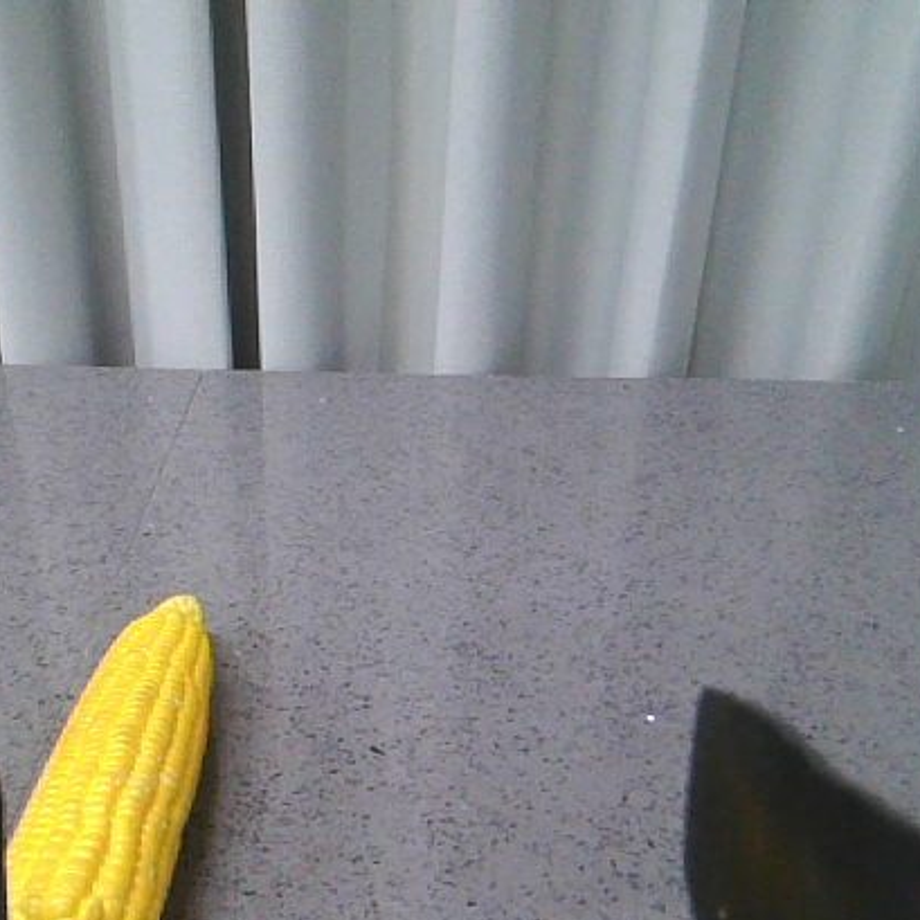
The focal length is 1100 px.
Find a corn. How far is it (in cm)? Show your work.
Pixel: (100, 831)
Opposite edges: (39, 784), (182, 823)
Size in pixels = sqrt((182 - 39)^2 + (823 - 784)^2) = 148 px
Real size ≈ 4.4 cm
Depth = focal length * real size / size in pixels = 1100 * 4.4 / 148 = 32.7 cm
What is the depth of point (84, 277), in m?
0.732
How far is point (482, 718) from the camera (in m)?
0.426
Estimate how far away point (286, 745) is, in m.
0.413
